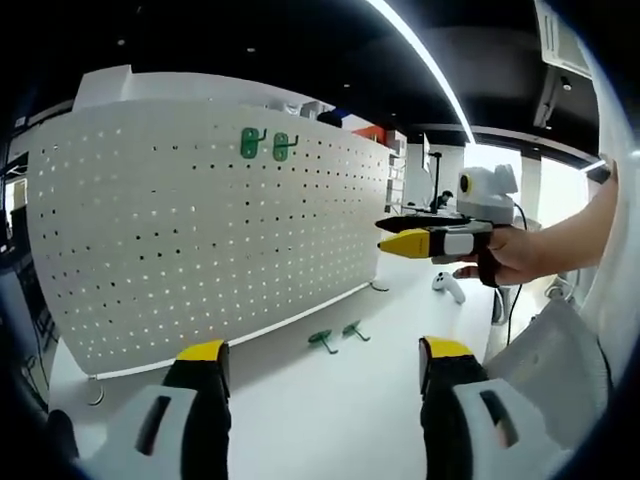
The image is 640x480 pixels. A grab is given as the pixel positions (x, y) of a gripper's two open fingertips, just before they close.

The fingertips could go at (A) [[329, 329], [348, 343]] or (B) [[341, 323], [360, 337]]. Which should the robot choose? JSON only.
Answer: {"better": "B", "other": "misses"}

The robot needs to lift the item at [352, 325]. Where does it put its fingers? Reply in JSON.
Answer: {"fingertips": [[337, 339], [363, 321]]}

